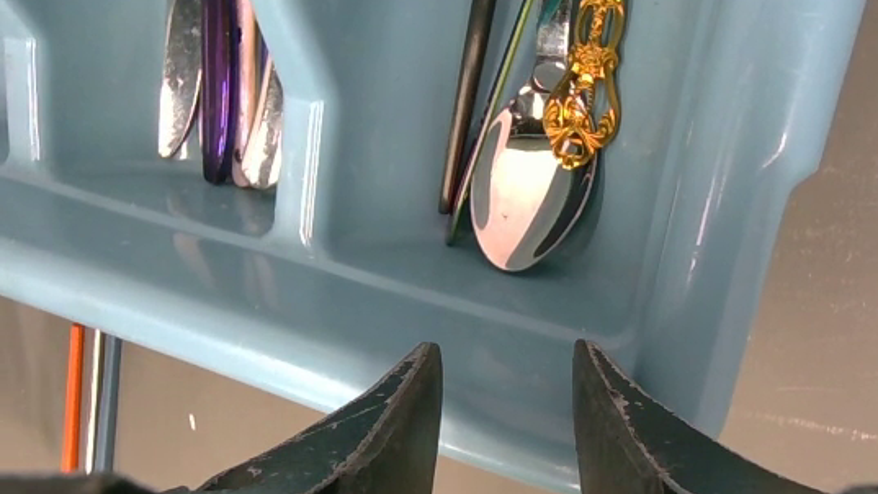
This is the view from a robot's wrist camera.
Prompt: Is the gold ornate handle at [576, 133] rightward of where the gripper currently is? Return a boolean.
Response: true

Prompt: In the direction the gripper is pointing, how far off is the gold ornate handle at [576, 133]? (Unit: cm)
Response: 8.8cm.

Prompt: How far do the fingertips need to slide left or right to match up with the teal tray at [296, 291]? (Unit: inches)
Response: That's 2.5in left.

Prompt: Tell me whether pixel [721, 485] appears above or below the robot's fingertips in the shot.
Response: Pixel [721, 485] appears below the robot's fingertips in the shot.

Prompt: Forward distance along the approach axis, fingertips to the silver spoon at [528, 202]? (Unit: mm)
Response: 72mm.

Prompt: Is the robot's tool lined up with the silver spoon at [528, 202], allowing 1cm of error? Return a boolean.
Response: false

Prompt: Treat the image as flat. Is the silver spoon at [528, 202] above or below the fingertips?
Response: The silver spoon at [528, 202] appears above the fingertips in the image.

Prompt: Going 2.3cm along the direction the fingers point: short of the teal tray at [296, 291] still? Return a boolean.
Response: true

